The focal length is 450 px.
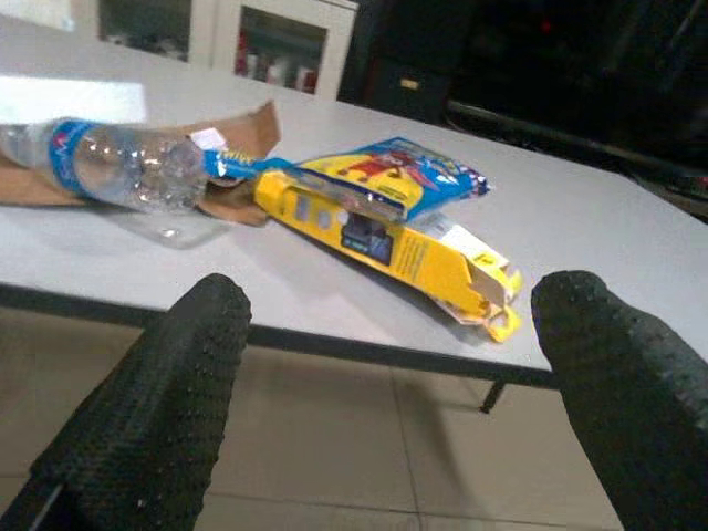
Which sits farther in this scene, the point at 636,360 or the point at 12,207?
the point at 12,207

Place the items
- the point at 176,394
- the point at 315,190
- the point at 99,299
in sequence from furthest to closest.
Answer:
the point at 315,190 → the point at 99,299 → the point at 176,394

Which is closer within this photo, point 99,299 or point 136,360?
point 136,360

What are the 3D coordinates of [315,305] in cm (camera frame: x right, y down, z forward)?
(-2.4, 2.3, 26.8)

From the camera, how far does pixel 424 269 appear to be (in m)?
0.28

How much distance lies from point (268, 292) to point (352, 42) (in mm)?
1139

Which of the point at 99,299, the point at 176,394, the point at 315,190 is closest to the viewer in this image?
the point at 176,394

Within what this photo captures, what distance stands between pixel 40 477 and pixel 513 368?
261 mm

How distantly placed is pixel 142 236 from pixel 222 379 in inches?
9.05

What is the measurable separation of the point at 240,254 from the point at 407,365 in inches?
5.04

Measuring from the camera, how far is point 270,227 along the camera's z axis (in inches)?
13.15

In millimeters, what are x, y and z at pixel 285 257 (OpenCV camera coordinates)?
(-48, -7, 305)

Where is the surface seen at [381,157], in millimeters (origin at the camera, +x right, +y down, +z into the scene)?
(18, -80, 328)

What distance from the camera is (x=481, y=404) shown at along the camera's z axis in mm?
1213

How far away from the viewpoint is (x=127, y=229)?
0.931 feet

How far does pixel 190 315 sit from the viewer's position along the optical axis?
0.08 m

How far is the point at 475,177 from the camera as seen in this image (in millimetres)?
369

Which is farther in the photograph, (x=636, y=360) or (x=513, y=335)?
(x=513, y=335)

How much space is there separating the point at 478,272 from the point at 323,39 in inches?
44.71

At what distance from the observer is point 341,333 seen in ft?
0.83

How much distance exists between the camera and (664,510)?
0.06m

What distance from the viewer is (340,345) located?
254mm

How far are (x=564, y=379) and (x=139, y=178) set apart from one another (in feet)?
0.88
